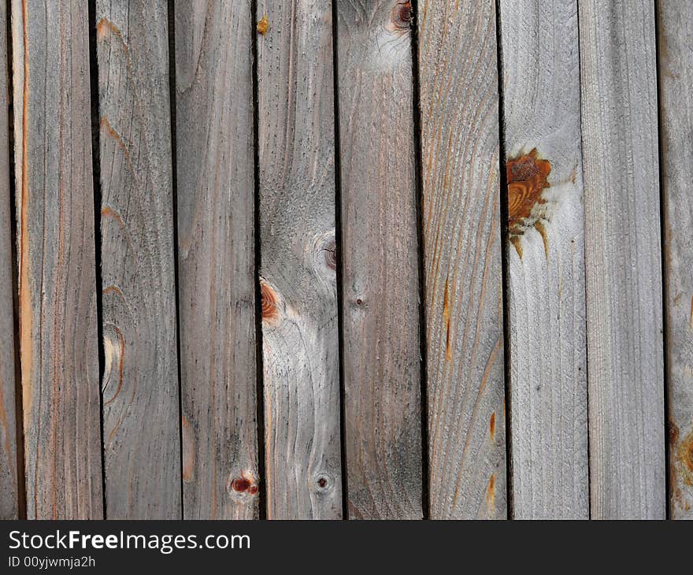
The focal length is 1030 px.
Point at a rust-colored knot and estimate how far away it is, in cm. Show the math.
Position in the image: (525, 189)
Opposite edges: (516, 235), (535, 148)
Apparent size = √((535 − 516)² + (235 − 148)²) = 89 px
Actual size ≈ 6.2 cm
Depth = focal length × actual size / apparent size = 1030 × 6.2 / 89 = 71.8 cm
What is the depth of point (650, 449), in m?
0.730
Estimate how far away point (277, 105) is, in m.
0.721
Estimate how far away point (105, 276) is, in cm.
72.5
